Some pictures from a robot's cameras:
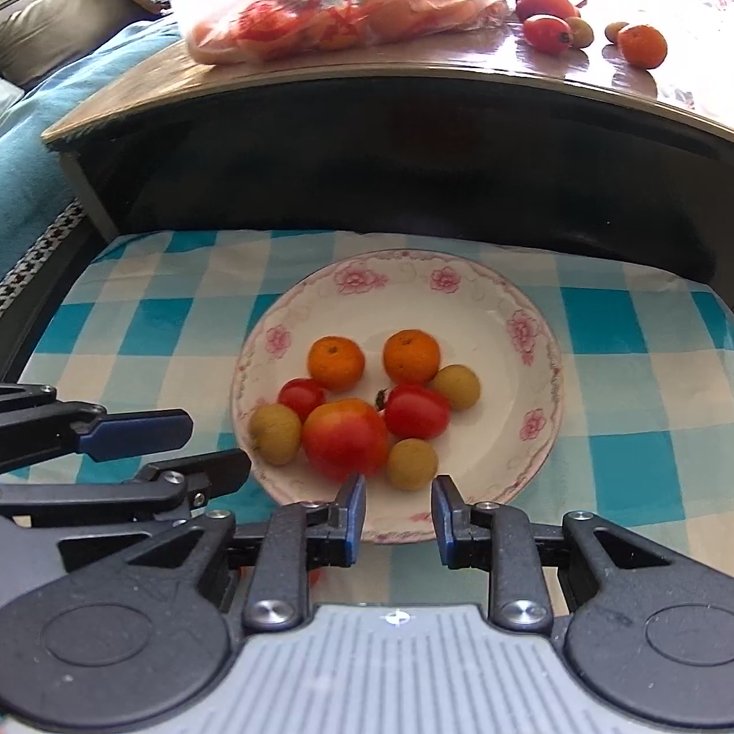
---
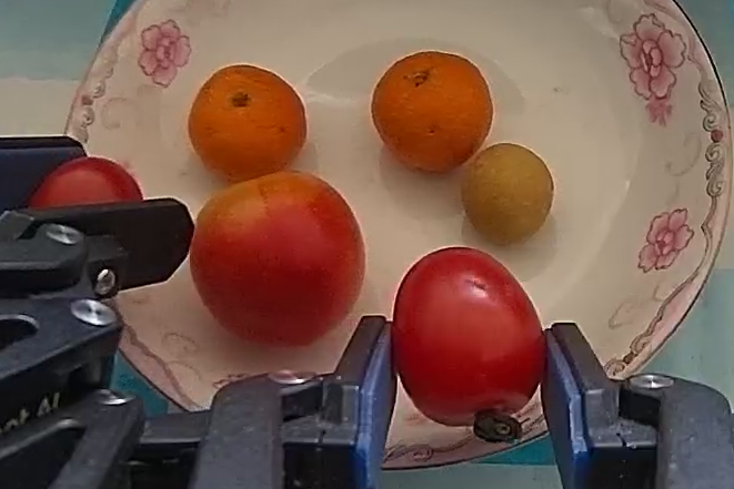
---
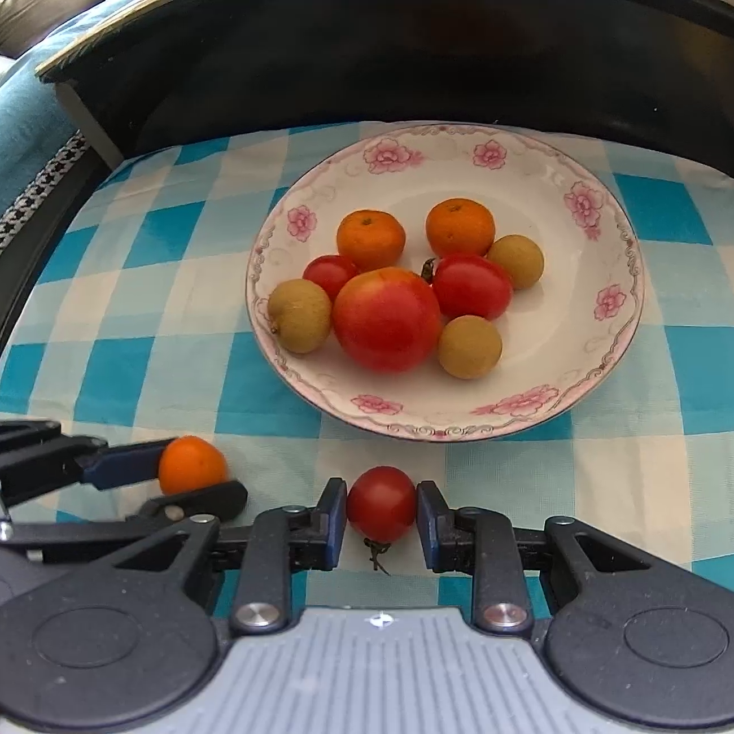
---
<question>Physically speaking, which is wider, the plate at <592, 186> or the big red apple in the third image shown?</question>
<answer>plate</answer>
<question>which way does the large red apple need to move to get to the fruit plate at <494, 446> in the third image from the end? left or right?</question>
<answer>right</answer>
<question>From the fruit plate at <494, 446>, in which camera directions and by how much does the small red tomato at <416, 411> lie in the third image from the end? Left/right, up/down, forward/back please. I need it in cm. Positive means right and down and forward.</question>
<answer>[-4.2, -1.9, -0.8]</answer>
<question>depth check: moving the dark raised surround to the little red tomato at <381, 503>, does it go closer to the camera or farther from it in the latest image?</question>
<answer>closer</answer>
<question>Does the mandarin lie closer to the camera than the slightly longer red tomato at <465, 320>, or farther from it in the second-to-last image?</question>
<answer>farther</answer>
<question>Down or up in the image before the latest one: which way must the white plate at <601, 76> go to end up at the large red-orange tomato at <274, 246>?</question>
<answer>down</answer>
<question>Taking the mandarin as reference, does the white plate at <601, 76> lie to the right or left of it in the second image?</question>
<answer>right</answer>
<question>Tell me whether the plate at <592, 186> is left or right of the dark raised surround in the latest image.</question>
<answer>right</answer>
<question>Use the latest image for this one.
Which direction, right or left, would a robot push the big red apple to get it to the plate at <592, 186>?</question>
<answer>right</answer>
